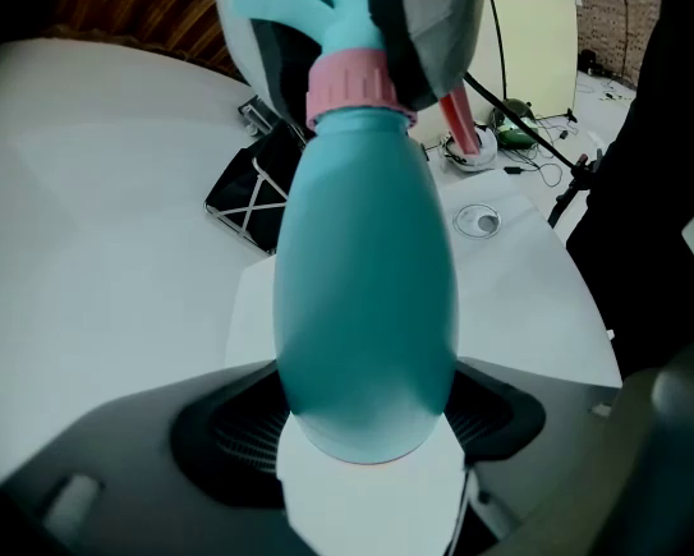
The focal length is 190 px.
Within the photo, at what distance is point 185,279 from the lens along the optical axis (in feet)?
2.93

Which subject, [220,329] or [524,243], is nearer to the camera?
[524,243]

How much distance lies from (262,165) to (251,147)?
2.669ft

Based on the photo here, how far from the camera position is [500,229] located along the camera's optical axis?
0.22m

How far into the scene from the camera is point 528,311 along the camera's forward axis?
167 mm

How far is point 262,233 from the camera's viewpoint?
1325 mm

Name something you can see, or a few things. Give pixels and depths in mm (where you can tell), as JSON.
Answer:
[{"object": "pink collar", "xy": [357, 78]}, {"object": "smooth bottle", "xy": [364, 263], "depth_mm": 46}]

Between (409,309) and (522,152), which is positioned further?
(522,152)

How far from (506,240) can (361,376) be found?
272mm

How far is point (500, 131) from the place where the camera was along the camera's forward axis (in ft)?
2.88

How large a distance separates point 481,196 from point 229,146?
1.87m

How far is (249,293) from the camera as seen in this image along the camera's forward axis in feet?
1.41

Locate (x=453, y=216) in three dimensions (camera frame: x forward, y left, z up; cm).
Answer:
(26.0, -16.1, 9.3)

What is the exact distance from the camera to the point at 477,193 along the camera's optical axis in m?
0.25

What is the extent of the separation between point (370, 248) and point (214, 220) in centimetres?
143.6

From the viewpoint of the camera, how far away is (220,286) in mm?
1082

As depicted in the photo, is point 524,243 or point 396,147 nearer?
point 396,147

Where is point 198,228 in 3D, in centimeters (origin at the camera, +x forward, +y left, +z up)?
(101.3, 90.6, 28.6)
